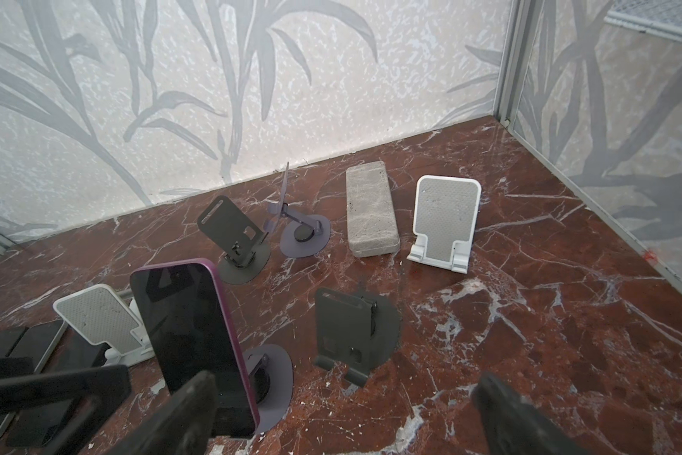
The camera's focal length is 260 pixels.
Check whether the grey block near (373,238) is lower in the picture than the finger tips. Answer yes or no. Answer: no
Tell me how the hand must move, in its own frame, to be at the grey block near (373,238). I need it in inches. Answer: right: 1.4 inches, then down: 2.6 inches, then forward: 9.3 inches
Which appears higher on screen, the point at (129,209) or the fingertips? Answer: the point at (129,209)
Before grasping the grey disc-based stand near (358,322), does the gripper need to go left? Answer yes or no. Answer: no
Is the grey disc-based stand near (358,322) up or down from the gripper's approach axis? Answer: down
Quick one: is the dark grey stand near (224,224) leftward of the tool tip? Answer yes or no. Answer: yes
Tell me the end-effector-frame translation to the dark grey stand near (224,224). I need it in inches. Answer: left: 6.4 inches, then down: 2.2 inches, then forward: 10.0 inches
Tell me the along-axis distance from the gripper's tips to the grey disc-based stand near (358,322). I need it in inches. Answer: 4.5 inches
